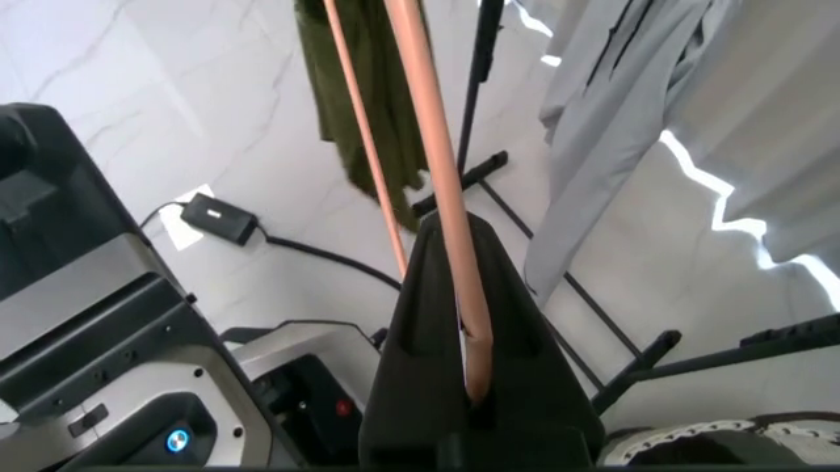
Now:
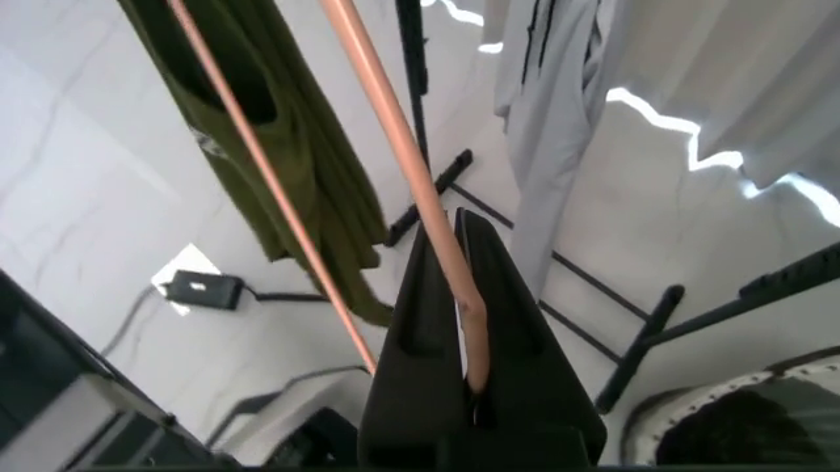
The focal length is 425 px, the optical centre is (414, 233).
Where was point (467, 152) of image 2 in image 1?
[504, 153]
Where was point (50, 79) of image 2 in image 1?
out of view
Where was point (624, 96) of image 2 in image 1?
[667, 139]
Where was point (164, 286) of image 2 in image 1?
[182, 205]
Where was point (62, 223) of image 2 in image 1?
[98, 122]
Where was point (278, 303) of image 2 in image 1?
[286, 249]
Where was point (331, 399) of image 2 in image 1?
[319, 347]
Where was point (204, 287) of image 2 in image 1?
[219, 216]
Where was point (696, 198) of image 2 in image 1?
[711, 255]
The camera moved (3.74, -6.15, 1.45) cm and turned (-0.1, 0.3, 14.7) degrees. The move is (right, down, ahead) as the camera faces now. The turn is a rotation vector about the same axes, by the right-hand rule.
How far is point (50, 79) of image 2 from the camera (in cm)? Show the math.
Same point in image 1: out of view, so can't triangulate
Estimated depth: about 164.0 cm
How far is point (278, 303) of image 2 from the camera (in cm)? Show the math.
Same point in image 1: (286, 249)
Lens distortion: small
Without the rotation = (286, 249) rotated by (0.1, -0.3, -14.7) degrees = (292, 281)
Parallax in y = 281 - 303 = -22 px
Pixels from centre = 281 - 233 = 48 px
Depth = (focal length * move down - pixels from centre * move ahead) / parallax = (425 * (-6.15) - 48 * 1.45) / (-22) = (-2613.75 - 69.6) / (-22) = -2683.35 / (-22) = 122.0 cm
